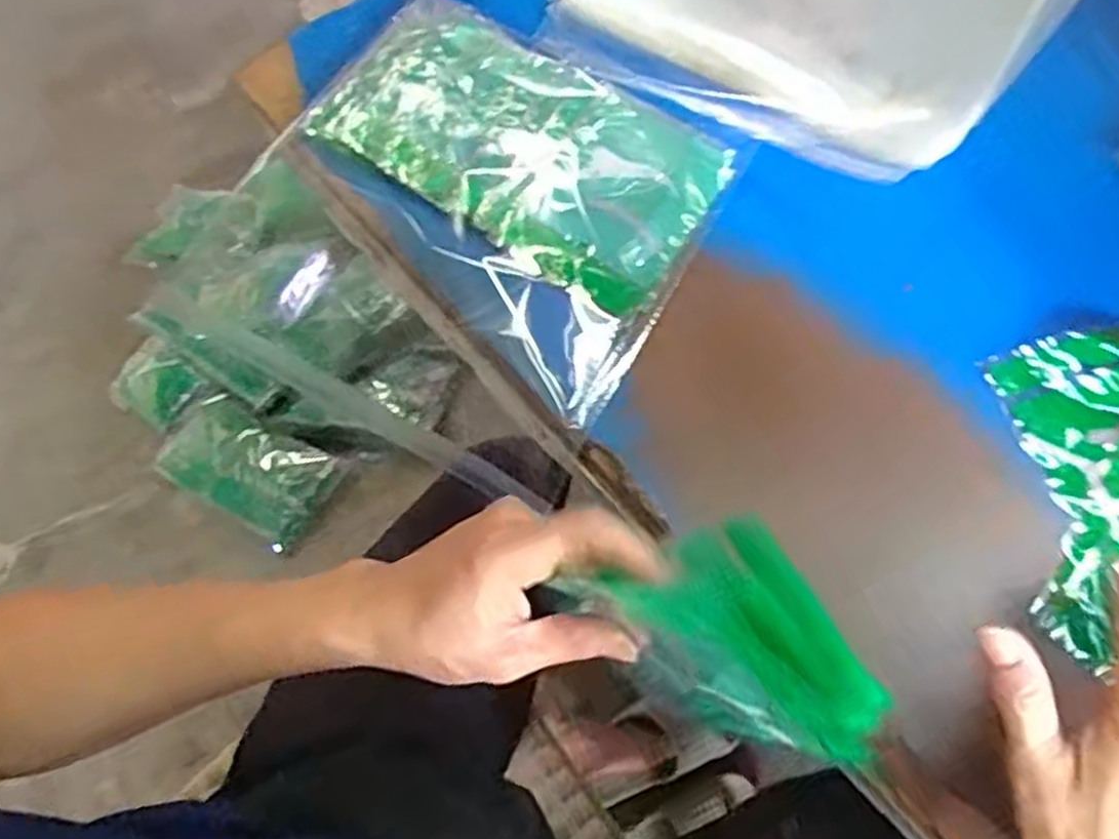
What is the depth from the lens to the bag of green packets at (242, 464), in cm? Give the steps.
Edge pixels: (177, 421), (322, 514)
Physical size parallel to the image plane ≈ 26.7 cm
Size in pixels = √((322 − 177)² + (514 − 421)²) = 172 px
Focal length ≈ 790 px
Distance from the camera = focal length × physical size ÷ size in pixels = 790 × 26.7 ÷ 172 = 122.6 cm
